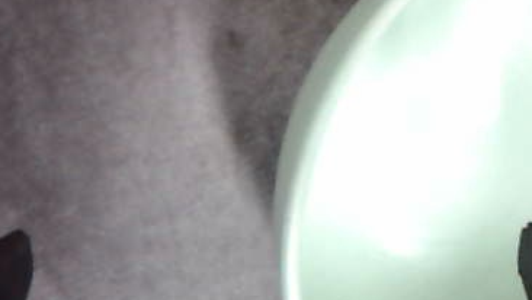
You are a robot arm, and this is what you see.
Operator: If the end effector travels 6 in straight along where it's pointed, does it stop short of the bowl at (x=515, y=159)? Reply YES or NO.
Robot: NO
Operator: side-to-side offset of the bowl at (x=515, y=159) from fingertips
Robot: right 2.6 in
